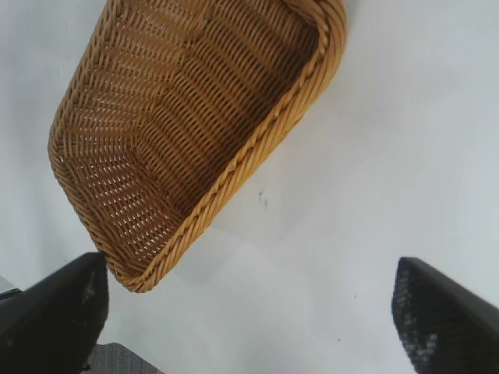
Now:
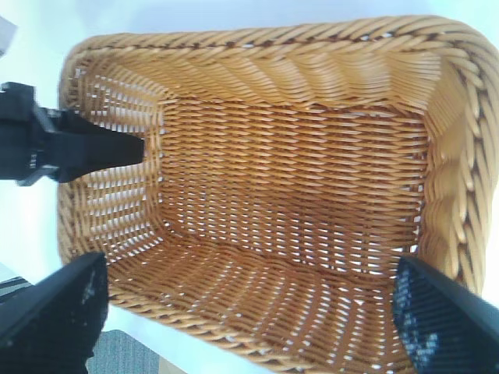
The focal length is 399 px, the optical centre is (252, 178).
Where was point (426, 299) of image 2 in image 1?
on the gripper
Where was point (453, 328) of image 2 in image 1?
on the gripper
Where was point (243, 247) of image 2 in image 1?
hidden
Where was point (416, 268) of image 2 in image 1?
on the gripper
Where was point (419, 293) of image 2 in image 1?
on the gripper
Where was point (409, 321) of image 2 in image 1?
on the gripper
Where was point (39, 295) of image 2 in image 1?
on the gripper
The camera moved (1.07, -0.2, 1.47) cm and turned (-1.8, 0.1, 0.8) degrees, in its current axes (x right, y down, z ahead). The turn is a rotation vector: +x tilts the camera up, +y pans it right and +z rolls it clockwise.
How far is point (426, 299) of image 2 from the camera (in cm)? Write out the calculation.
In image 1: it moves with the camera, so can't triangulate
Depth by eye ≈ 10.3 cm
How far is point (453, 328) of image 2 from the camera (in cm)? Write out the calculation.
In image 1: it moves with the camera, so can't triangulate
Depth by eye ≈ 9.2 cm
